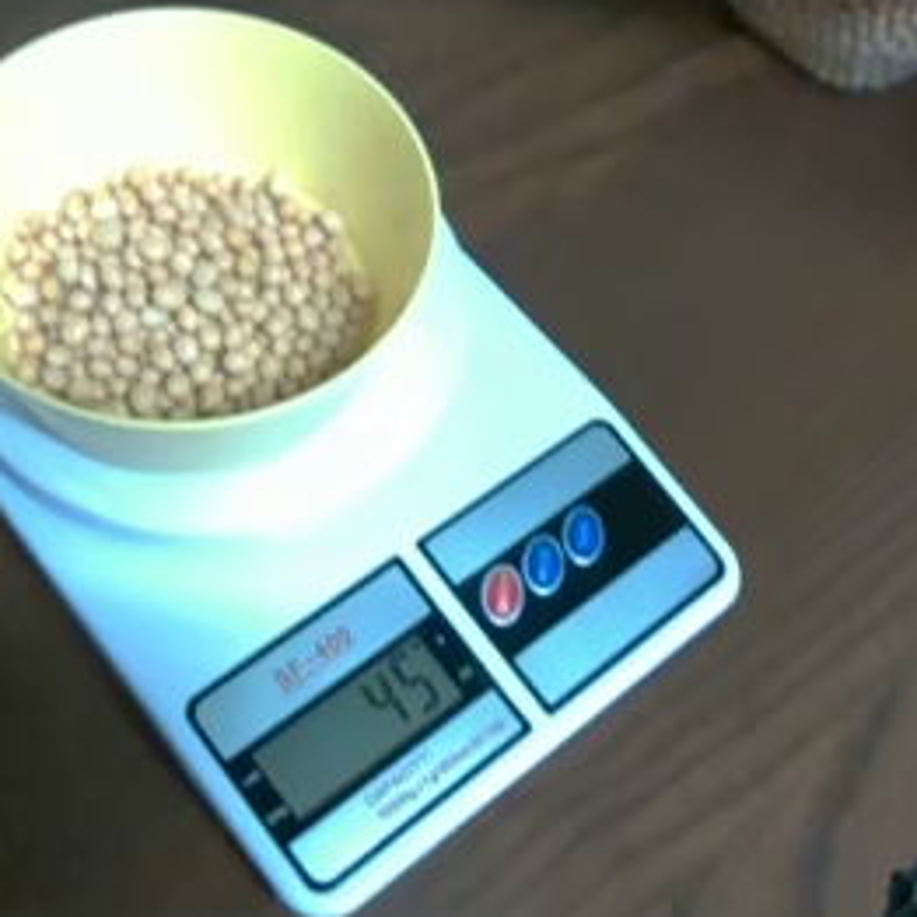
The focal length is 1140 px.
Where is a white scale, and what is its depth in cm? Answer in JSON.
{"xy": [379, 607], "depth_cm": 28.6}
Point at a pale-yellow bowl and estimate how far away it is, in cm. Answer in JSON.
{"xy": [208, 89], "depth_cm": 29.2}
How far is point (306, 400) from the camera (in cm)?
23.8
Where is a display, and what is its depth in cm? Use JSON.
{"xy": [393, 698], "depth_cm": 27.9}
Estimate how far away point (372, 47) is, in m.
0.40
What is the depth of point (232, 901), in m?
0.27
